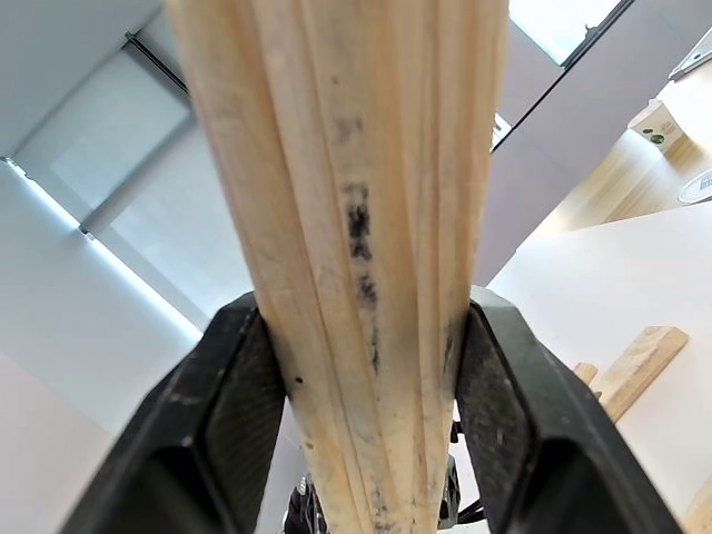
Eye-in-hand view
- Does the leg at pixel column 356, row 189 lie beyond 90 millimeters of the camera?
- No.
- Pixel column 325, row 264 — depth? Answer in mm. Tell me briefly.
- It's roughly 63 millimeters from the lens.
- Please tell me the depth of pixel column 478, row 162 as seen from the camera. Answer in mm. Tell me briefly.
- About 60 millimeters from the camera.
